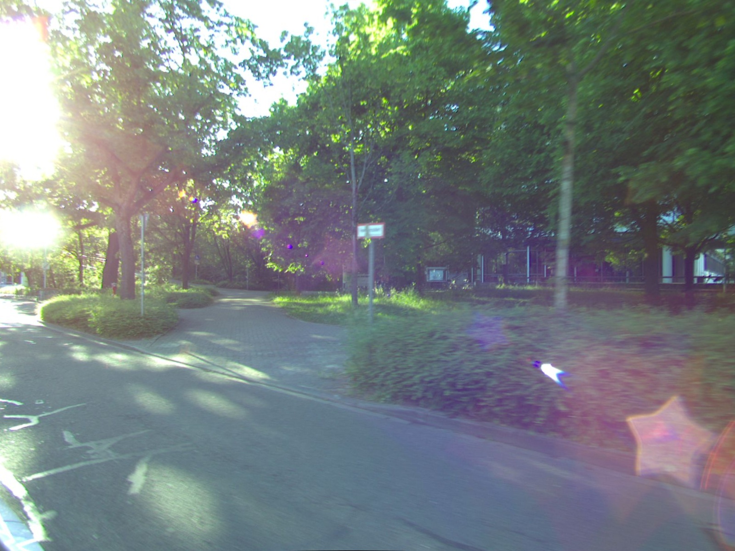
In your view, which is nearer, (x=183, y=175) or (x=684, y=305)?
(x=684, y=305)

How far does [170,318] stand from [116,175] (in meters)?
6.30

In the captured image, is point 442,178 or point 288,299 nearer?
point 442,178

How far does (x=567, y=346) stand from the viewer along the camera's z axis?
4.73m

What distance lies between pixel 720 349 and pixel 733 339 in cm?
15

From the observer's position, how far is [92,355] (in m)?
8.75

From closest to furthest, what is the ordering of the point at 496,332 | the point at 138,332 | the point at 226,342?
the point at 496,332 < the point at 226,342 < the point at 138,332

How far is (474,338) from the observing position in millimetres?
5252

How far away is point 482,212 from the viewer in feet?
84.3

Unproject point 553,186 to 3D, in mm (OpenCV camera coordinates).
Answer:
(6026, -2817, 15027)

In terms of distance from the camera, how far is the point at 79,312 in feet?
44.6

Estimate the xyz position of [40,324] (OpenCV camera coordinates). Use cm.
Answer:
(-1174, 171, 1608)

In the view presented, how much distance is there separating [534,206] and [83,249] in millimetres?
46830

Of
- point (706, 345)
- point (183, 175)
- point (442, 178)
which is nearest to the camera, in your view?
point (706, 345)

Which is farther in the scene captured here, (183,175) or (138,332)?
(183,175)

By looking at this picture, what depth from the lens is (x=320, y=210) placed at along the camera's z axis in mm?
19516

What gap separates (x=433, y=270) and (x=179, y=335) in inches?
1222

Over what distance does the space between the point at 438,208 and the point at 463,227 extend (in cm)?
370

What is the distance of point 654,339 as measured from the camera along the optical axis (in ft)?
14.4

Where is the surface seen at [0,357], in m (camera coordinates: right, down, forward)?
(-6.91, 1.51, 8.42)

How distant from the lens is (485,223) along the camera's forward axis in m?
26.2

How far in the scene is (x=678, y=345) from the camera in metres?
4.11

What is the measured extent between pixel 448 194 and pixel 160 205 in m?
15.4
